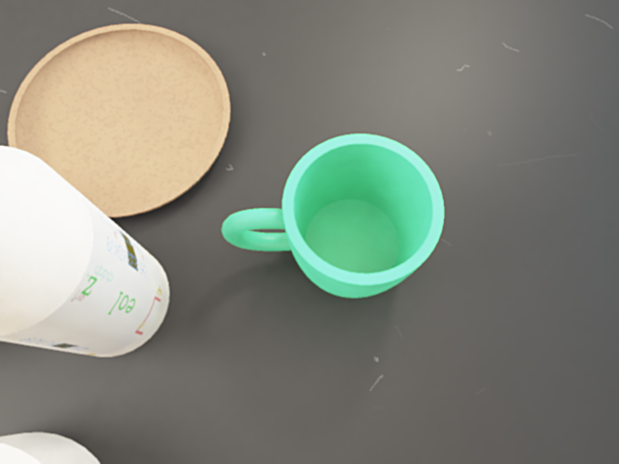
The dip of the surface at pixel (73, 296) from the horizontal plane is 90 deg.
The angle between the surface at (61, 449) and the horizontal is 90 deg.
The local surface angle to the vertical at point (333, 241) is 90 deg.
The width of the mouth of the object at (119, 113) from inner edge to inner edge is 13 cm.
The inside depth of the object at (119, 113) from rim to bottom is 1 cm.
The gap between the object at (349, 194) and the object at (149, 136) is 5 cm.
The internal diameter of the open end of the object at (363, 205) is 7 cm.
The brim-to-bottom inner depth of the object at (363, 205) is 6 cm.
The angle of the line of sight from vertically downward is 18 deg.
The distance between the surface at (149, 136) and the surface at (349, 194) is 13 cm.
